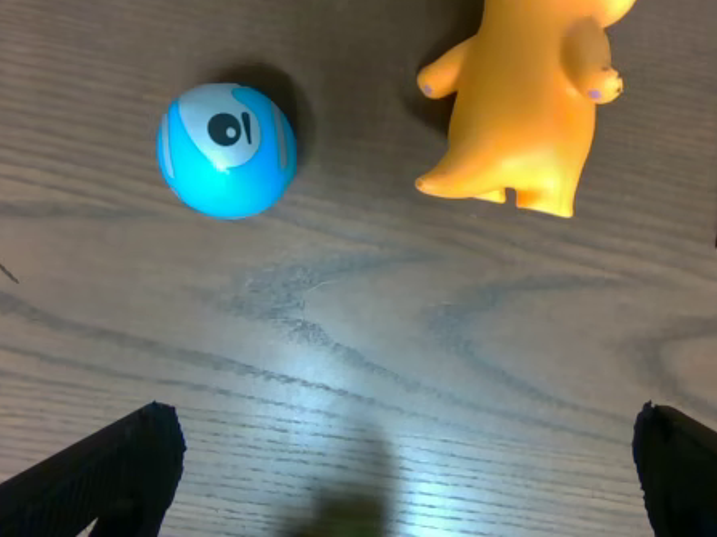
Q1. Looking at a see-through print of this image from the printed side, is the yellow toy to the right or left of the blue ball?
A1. Right.

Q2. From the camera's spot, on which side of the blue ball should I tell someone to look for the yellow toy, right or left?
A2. Right.

